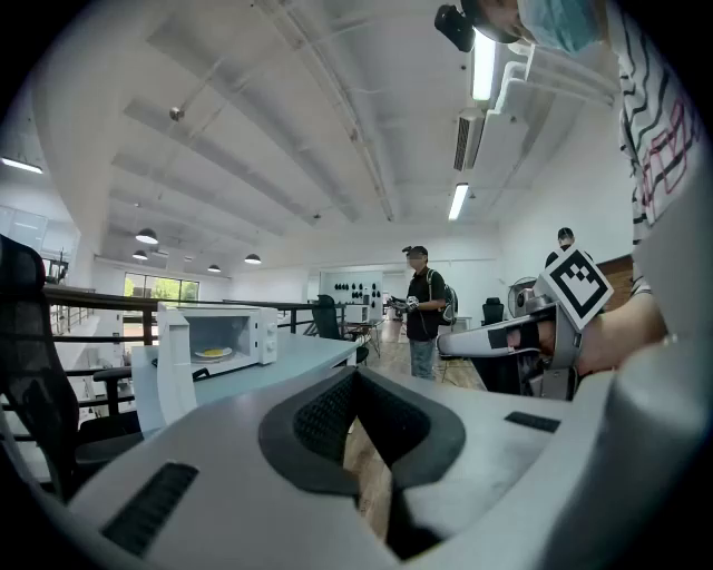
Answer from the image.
which is deeper point column 384, row 159 or point column 305, row 202
Answer:
point column 305, row 202
Depth to point column 449, row 139, please. Answer in feet. Just the number.
Answer:
6.4
What's the camera's distance to point column 486, row 179 (feet)? Just the number.
Answer:
8.1
What's nearer the camera in this picture, point column 373, row 185 or point column 334, row 284?
Answer:
point column 373, row 185
In the actual world, point column 384, row 159 is how far from point column 334, row 284 (feet)? Just the number.
Answer:
16.5
What depth would a depth sensor at the camera report for point column 330, row 261 (feet)? Just the number.
Answer:
18.3
